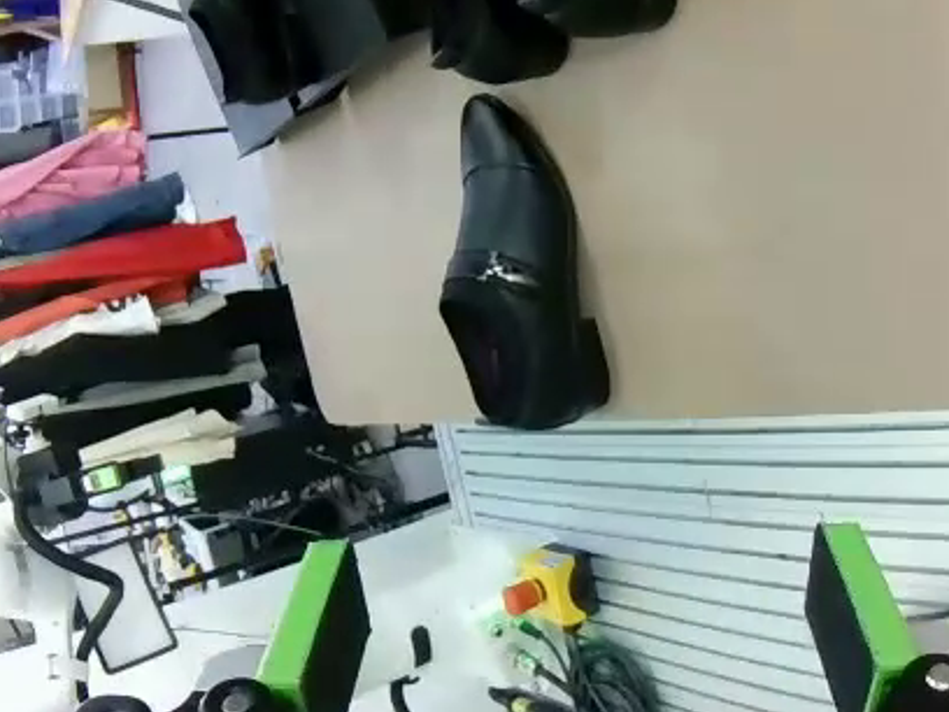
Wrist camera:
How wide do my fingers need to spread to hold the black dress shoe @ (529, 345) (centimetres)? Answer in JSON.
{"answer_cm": 10.1}
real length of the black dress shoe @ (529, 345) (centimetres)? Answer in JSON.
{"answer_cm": 26.6}
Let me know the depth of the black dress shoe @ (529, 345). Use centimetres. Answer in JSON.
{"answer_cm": 62.3}
